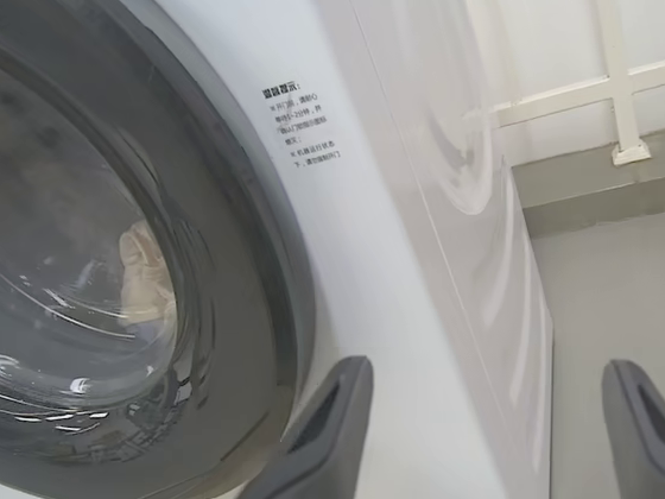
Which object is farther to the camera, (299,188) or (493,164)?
(493,164)

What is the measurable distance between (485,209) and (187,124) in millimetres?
294

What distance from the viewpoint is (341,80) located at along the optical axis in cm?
31.3

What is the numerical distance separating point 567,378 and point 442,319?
419mm

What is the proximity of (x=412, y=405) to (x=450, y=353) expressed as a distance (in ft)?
0.189

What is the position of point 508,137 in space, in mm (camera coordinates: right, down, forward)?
(344, -225, 1108)

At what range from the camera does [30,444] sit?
20.59 inches

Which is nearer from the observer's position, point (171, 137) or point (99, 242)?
point (171, 137)

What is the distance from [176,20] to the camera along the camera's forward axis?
32.9cm

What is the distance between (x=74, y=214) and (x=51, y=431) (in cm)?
18.6

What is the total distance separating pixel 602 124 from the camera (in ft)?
3.394

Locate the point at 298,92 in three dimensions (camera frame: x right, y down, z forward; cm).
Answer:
(-1.6, -8.3, 32.2)

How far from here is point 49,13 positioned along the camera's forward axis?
314mm

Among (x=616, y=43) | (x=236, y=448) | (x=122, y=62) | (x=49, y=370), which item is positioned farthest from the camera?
(x=616, y=43)

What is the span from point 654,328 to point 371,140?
1.890ft

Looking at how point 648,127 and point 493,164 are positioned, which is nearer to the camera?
point 493,164

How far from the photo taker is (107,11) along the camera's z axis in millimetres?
310

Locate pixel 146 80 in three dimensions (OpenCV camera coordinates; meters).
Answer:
(-0.088, -0.082, 0.311)

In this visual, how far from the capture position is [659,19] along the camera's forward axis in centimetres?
92.0

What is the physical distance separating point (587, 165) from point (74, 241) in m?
0.855

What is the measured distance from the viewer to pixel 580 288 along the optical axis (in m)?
0.848

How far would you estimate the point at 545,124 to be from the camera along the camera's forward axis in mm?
1074

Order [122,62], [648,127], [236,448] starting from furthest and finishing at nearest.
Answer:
[648,127] > [236,448] > [122,62]
